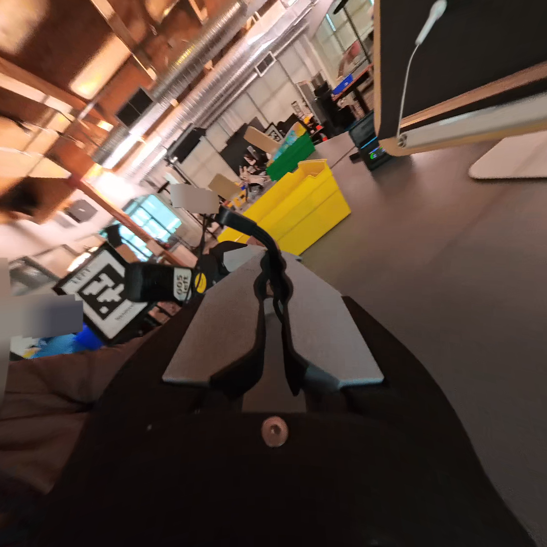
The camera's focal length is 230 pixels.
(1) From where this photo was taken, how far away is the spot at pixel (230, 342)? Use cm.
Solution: Approx. 7.5 centimeters.
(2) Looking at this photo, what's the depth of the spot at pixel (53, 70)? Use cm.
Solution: Approx. 303.6 centimeters.
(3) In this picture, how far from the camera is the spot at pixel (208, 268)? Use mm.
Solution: Approx. 286 millimeters.
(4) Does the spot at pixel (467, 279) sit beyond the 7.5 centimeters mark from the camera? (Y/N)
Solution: Y.
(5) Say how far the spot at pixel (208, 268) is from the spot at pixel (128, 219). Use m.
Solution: Approx. 5.608 meters.
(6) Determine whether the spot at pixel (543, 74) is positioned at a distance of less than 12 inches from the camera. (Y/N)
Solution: Y.
